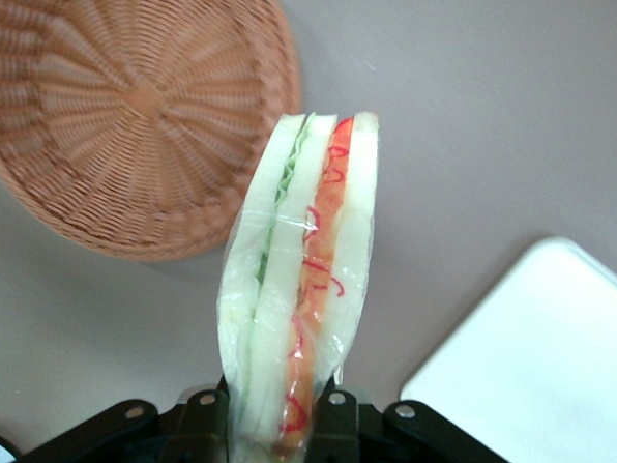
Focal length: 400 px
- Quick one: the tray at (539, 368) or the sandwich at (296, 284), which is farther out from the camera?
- the tray
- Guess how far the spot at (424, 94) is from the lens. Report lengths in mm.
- 380 mm
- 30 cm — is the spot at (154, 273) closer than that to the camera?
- no
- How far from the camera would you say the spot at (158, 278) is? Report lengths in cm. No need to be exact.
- 45 cm
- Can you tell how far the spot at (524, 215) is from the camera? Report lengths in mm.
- 405 mm
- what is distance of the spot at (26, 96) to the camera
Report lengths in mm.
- 384 mm
